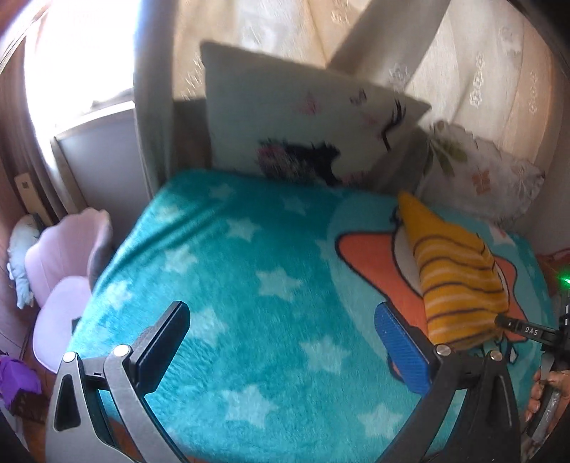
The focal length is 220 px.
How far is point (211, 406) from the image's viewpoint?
177 millimetres

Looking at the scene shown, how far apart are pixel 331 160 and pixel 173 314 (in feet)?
1.170

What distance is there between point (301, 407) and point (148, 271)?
0.277 metres

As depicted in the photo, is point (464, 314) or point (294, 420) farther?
point (464, 314)

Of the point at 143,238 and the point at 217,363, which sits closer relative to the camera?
the point at 217,363

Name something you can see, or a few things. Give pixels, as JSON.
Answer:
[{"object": "pink shell-shaped chair", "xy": [67, 264]}]

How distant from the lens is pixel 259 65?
0.235 meters

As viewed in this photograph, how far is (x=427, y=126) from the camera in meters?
0.338

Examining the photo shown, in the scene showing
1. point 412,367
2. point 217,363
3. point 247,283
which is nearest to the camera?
point 412,367

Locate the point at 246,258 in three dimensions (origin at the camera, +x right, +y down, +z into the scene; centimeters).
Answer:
(-5.3, 2.9, 31.9)

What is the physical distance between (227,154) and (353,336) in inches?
15.38

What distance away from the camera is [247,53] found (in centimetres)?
22.6

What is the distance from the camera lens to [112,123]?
44.7 cm

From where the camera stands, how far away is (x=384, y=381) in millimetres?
205

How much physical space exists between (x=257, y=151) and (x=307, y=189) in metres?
0.133

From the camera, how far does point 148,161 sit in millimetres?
384

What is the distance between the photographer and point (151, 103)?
0.311 m

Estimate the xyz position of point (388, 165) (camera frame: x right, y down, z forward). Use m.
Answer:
(0.251, -0.174, 0.456)
